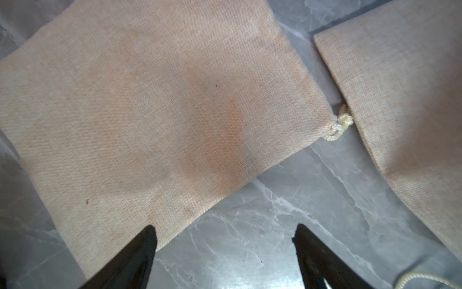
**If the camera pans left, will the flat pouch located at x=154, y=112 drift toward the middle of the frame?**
Yes.

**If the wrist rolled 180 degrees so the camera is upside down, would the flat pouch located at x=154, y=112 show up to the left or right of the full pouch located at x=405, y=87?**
Right.

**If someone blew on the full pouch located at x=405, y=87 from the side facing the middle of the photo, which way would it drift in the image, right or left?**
Right.

